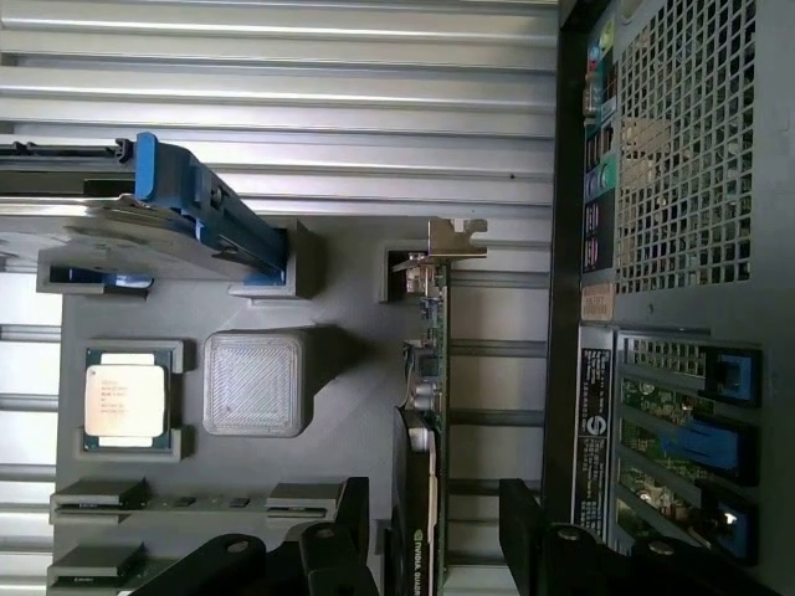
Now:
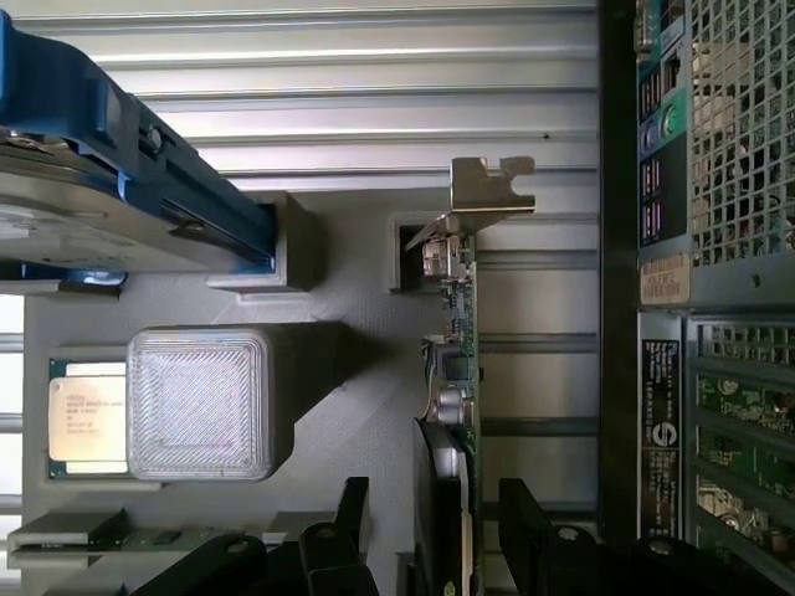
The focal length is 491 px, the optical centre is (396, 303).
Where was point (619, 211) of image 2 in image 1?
[567, 243]
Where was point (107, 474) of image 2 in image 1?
[133, 448]
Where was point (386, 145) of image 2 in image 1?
[379, 178]
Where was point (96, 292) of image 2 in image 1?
[128, 294]
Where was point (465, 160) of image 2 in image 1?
[439, 220]
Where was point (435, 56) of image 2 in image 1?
[422, 104]
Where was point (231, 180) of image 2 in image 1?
[245, 201]
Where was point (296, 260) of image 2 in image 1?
[302, 274]
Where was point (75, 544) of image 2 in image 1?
[107, 504]
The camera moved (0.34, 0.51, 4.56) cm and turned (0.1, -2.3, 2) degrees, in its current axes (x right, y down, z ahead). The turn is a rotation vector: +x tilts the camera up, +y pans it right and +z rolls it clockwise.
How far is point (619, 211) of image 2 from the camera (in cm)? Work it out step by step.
Same point in image 1: (567, 243)
Lens distortion: small
Without the rotation = (567, 243) rotated by (-0.1, 2.3, -2) degrees = (587, 237)
Disparity in x = 587 - 619 = -32 px
Pixels from centre = 587 - 396 = 191 px
Depth = (focal length * move right - pixels from centre * move ahead) / disparity = (491 * 0.34 - 191 * 4.56) / (-32) = (166.94 - 870.96) / (-32) = -704.02 / (-32) = 22.0 cm
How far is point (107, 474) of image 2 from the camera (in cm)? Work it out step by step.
Same point in image 1: (133, 448)
Lens distortion: small
Without the rotation = (133, 448) rotated by (-0.1, 2.3, -2) degrees = (163, 455)
Disparity in x = 163 - 107 = 56 px
Pixels from centre = 163 - 396 = -233 px
Depth = (focal length * move right - pixels from centre * move ahead) / disparity = (491 * 0.34 - (-233) * 4.56) / 56 = (166.94 - (-1062.48)) / 56 = 1229.42 / 56 = 22.0 cm
